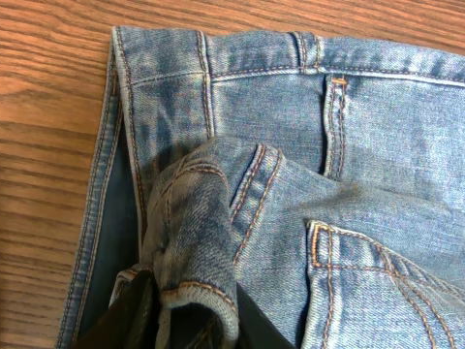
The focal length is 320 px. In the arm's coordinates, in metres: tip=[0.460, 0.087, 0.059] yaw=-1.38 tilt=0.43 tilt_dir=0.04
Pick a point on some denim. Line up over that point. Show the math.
Denim: at (334, 212)
Spot straight below the gripper: (185, 286)
Offset right in the image: about 0.073 m
Offset up in the image: about 0.015 m
Image right, in the arm's axes = (cos(yaw), sin(yaw)) = (cos(-1.38), sin(-1.38)) = (0.190, -0.982)
Image up, in the arm's axes = (-sin(yaw), cos(yaw)) = (0.982, 0.190)
Move = offset right * image right + offset up * image up = 0.073 * (0.190, -0.982) + 0.015 * (0.982, 0.190) = (0.029, -0.069) m
New position = tip + move = (0.460, 0.087) + (0.029, -0.069) = (0.489, 0.018) m
Distance to move = sqrt(0.029^2 + (-0.069)^2) = 0.075 m
Lined up to begin with (within 0.02 m)? 0.075 >= 0.02, so no
